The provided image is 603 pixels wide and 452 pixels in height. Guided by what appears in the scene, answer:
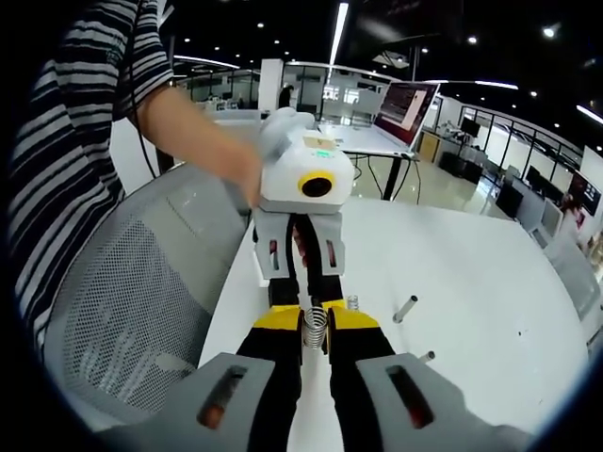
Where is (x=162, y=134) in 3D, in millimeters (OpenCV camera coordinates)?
(-185, -111, 182)

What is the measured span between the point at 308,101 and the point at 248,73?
5.859 ft

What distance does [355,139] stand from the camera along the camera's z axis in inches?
22.35

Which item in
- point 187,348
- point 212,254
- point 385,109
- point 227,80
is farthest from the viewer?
point 227,80

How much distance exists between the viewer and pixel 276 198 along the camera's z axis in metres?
0.151

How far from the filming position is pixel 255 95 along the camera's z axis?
425.0 cm

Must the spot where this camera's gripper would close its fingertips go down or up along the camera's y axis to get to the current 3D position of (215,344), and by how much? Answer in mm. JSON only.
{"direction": "down", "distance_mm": 96}

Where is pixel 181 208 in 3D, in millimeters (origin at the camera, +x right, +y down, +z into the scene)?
(-192, -21, 254)

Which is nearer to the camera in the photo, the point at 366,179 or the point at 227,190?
the point at 227,190

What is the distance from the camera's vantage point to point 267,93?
427.7cm

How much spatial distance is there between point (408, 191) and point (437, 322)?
273.0cm

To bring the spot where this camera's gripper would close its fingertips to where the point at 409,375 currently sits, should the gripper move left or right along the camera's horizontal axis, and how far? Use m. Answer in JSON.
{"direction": "right", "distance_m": 0.027}

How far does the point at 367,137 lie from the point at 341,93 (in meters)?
4.754

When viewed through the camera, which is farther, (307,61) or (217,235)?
(307,61)

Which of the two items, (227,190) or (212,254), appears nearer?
(212,254)

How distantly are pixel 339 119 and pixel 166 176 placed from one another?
5116 millimetres

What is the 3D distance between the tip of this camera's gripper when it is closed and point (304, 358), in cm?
13.5

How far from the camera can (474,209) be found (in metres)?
2.492

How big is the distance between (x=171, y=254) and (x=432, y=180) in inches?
158.86

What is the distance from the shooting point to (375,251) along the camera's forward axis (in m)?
0.383

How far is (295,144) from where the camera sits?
0.128m

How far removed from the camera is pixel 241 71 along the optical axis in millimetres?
3815

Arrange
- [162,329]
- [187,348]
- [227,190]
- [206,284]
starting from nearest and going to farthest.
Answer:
1. [162,329]
2. [187,348]
3. [206,284]
4. [227,190]

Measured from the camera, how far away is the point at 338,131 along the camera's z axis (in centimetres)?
64.6

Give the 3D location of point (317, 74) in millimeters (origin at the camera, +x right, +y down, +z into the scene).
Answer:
(214, -3782, 4092)

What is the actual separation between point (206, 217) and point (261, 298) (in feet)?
0.535

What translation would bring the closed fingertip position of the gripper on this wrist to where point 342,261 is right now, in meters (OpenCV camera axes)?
(0.026, -0.027, 0.051)
